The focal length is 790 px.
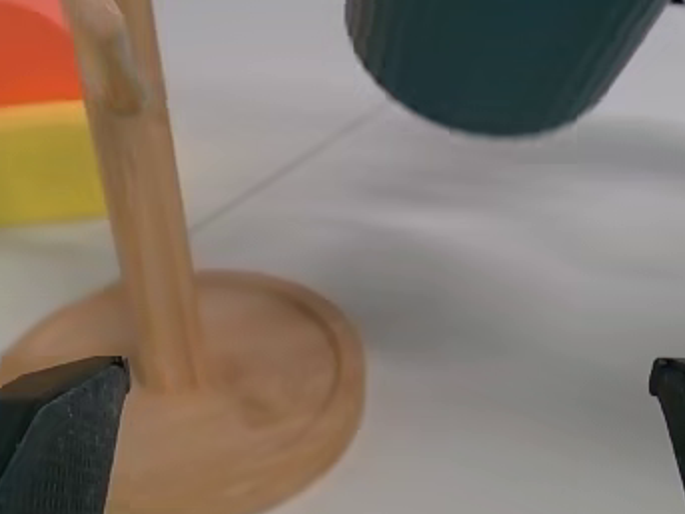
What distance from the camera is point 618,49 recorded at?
209mm

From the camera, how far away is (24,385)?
0.083 m

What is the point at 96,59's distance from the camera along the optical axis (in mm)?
205

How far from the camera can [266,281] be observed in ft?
1.038

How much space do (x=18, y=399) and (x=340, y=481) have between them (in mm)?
174

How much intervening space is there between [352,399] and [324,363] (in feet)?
0.074

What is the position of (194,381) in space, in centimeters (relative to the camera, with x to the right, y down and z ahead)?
(-5.0, 4.2, 26.4)

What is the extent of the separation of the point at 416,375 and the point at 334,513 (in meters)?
0.069

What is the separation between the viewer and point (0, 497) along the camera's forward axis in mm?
64

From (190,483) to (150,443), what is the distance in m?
0.021

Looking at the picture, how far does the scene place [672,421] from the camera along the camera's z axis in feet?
0.306

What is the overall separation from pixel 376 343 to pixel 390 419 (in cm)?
4.2

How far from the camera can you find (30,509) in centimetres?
6.8

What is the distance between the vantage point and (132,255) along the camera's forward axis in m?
0.238

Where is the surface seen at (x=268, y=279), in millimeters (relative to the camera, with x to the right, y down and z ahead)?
(-30, 9, 317)

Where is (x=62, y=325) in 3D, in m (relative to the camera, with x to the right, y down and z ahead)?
(-0.103, 0.025, 0.287)

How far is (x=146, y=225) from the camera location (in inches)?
9.17

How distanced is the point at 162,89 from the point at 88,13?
0.029 metres
